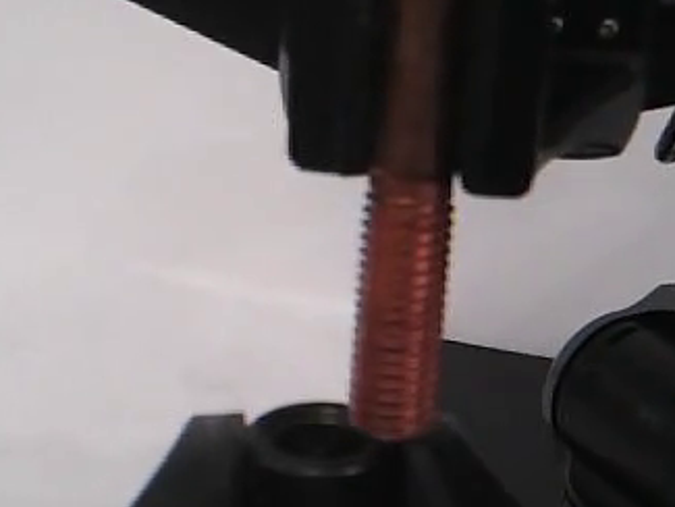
<question>Range to the bolt @ 401,294 in inches?</question>
<answer>3.9</answer>
<question>Checking: how far is the bolt @ 401,294 from the spot at 264,404 in inches?</question>
<answer>20.4</answer>
<question>Compare the spot at 341,420 with the spot at 300,32: which one is closer to the camera?</question>
<answer>spot at 300,32</answer>
<question>Is it more than 12 in from the camera to the spot at 44,387?</question>
<answer>yep</answer>
